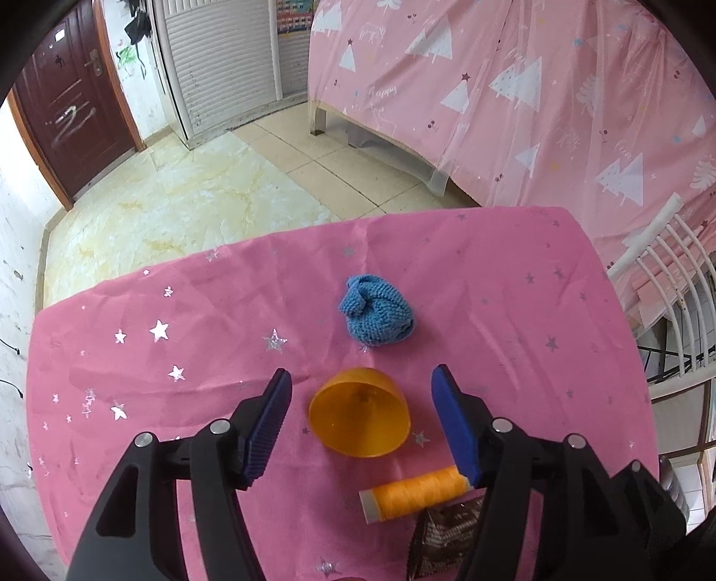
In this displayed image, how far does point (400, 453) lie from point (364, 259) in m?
0.115

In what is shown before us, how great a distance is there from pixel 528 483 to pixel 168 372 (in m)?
0.174

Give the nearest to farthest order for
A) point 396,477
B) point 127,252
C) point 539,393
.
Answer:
point 396,477, point 539,393, point 127,252

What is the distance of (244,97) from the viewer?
1.382 meters

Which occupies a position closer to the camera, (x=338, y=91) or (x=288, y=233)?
(x=288, y=233)

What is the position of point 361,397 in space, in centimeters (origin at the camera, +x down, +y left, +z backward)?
(4.2, -0.1, -11.8)

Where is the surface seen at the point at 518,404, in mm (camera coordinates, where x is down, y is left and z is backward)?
(60, -95, -136)

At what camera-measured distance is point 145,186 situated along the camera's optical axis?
4.114 ft

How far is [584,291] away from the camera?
6.94 inches

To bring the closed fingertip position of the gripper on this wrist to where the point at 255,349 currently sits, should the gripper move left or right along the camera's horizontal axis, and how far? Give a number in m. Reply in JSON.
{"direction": "left", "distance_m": 0.056}

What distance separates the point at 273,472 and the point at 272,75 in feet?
7.217

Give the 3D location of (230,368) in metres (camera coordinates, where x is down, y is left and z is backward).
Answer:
(0.035, 0.070, -0.135)

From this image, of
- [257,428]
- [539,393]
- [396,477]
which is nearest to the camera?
[257,428]

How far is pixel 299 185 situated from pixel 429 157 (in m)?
0.641

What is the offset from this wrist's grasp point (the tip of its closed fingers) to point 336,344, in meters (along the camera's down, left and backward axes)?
(-0.013, 0.012, -0.015)

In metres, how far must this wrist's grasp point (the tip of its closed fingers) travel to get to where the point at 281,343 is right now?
0.046

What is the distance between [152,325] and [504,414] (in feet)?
0.729

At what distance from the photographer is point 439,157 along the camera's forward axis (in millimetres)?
984

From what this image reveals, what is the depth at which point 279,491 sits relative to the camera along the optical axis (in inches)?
4.29

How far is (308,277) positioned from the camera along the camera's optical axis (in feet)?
0.532

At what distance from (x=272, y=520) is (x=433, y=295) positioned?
0.158m

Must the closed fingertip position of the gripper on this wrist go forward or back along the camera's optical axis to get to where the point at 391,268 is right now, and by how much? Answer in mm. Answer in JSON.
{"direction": "forward", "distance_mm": 38}

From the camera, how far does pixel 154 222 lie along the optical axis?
1124 mm

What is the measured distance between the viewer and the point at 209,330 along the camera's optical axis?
0.469 feet

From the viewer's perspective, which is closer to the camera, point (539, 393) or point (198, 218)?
point (539, 393)

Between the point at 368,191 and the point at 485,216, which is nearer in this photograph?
the point at 485,216

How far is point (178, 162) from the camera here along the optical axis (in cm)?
134.9
